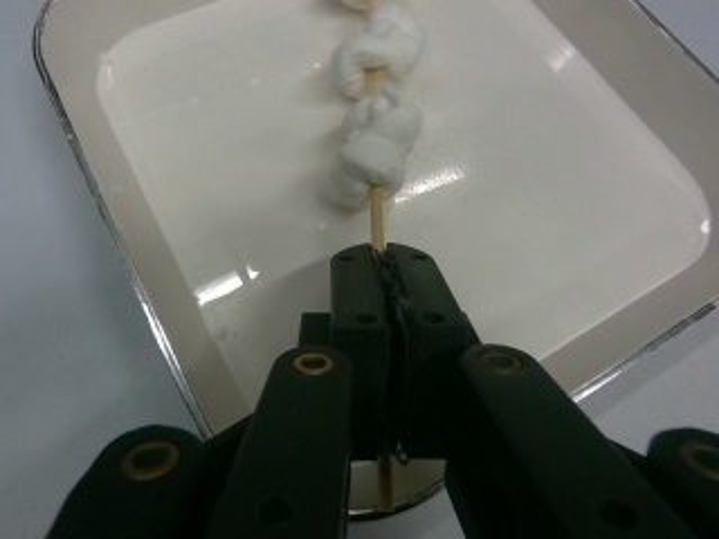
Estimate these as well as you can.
Would the spot at (463, 304) be more than 9 centimeters from the camera in this shot? Format: JSON
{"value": true}
camera to the skewer located at (376, 212) distance pls
(Unit: centimeters) Roughly is fine. Format: JSON
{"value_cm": 10}
How far back from the lens is the spot at (82, 389)? (Unit: centimeters) Roughly is fine. Format: JSON
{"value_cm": 10}
Say whether the spot at (506, 234) is located less than 6 centimeters from the camera that shot this. Format: JSON
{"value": false}
